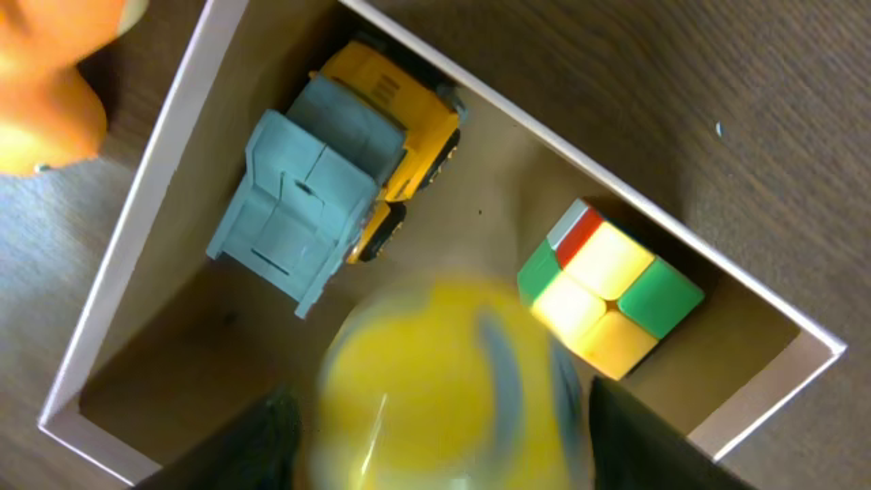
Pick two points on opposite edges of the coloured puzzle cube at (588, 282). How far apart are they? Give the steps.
Real size ≈ 6.2 cm
Edge pixels: (539, 245), (661, 338)
Size in pixels = √((661 - 539)² + (338 - 245)²) = 153 px
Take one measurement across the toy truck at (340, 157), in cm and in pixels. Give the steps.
Real size ≈ 9.5 cm
Edge pixels: (257, 272), (404, 71)
Size in pixels = √((404 - 257)² + (272 - 71)²) = 249 px
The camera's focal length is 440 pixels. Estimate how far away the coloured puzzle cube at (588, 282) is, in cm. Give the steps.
Depth = focal length · real size / size in pixels = 440 · 6.2 / 153 = 17.8 cm
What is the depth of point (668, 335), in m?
0.175
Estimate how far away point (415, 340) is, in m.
0.099
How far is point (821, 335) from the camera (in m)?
0.121
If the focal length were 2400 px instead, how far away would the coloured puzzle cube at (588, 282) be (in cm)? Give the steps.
Depth = focal length · real size / size in pixels = 2400 · 6.2 / 153 = 97.3 cm
